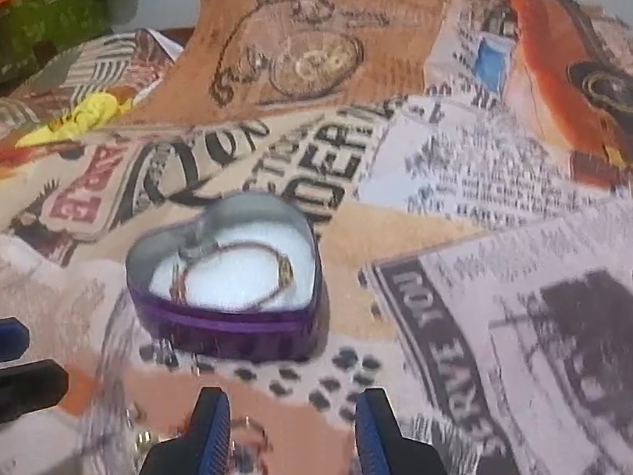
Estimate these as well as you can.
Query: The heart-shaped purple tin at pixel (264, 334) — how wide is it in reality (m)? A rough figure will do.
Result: Probably around 0.10 m.
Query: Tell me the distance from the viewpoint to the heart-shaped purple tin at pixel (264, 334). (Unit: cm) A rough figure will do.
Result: Approximately 22 cm.
